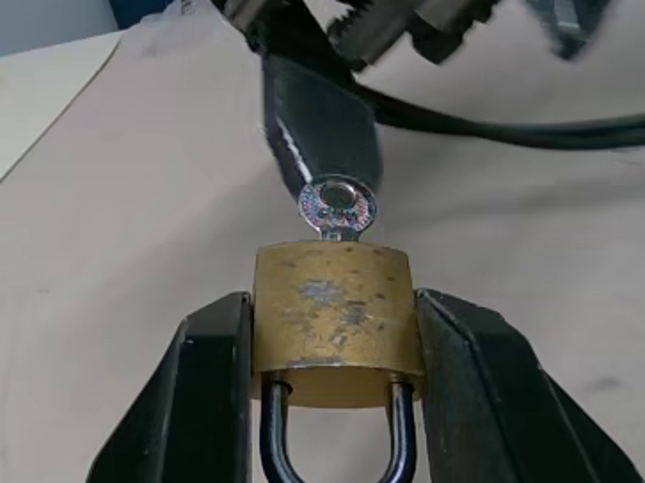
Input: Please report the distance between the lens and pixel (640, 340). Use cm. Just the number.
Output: 19
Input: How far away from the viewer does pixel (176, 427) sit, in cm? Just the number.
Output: 7
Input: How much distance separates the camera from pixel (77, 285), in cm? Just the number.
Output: 27
